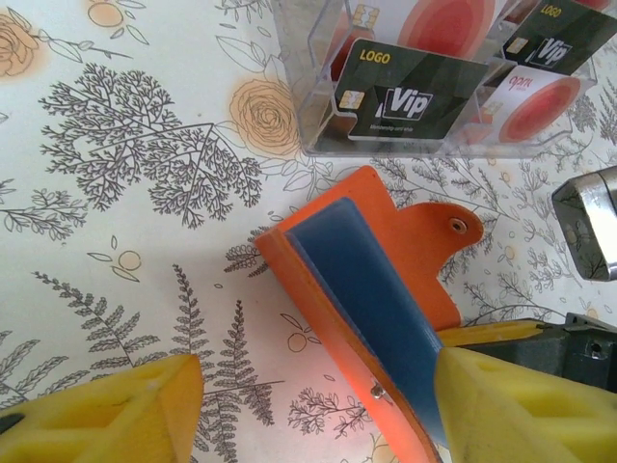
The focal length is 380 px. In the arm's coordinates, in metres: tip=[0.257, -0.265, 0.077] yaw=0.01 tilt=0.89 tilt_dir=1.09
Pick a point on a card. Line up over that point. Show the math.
Card: pixel (406, 94)
Spot straight below the gripper: (238, 363)
Gap right in the picture ≈ 0.065 m
Gap up in the picture ≈ 0.121 m
Picture right, in the arm's axes = (cos(yaw), sin(yaw)) = (cos(0.01), sin(0.01)) = (1.000, 0.010)
Picture up, in the arm's axes = (-sin(yaw), cos(yaw)) = (-0.010, 1.000)
Move = gap right × picture right + gap up × picture up = 0.065 × (1.000, 0.010) + 0.121 × (-0.010, 1.000) = (0.064, 0.122) m
Goal = tip + move = (0.257, -0.265) + (0.064, 0.122) = (0.321, -0.143) m
Length of the move = √(0.064² + 0.122²) = 0.138 m
Lined up before moving (within 0.02 m)? 0.138 ≥ 0.02, so no
